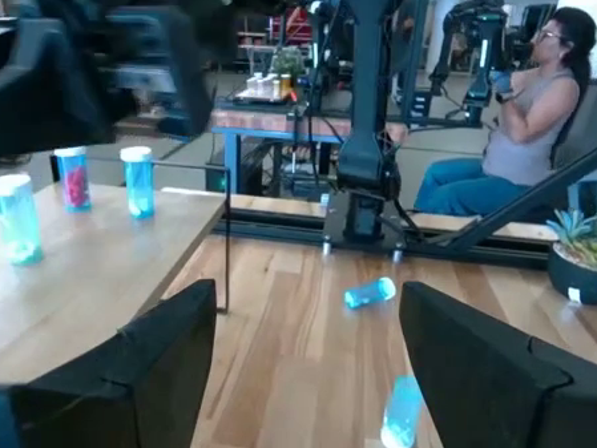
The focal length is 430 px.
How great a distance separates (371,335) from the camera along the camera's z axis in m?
0.49

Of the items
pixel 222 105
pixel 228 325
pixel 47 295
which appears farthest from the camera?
pixel 222 105

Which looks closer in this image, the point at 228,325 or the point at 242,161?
the point at 228,325

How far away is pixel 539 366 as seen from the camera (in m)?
0.07

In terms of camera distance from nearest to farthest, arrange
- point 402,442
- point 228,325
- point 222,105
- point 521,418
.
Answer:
point 521,418 < point 402,442 < point 228,325 < point 222,105

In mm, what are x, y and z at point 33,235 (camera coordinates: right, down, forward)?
(-200, 9, 314)

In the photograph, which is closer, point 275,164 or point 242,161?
point 242,161

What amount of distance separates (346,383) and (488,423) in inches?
14.40

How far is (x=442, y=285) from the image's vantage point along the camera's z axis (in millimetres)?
598

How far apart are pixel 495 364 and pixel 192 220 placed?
0.35 meters

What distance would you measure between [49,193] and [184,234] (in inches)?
7.00

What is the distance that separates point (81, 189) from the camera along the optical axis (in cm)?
39.4

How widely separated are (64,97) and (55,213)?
234 mm

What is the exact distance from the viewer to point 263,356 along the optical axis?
443 millimetres

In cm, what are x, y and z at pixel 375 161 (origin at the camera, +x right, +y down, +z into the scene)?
(10.9, -8.9, 62.1)

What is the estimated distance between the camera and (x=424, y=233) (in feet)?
2.30

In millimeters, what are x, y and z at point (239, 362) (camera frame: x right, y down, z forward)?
(-60, 141, 434)

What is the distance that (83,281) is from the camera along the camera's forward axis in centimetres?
29.2

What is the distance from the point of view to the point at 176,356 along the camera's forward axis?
0.236 feet

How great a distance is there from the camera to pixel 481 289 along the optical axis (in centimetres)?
59.4

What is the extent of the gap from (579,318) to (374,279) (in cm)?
25.3
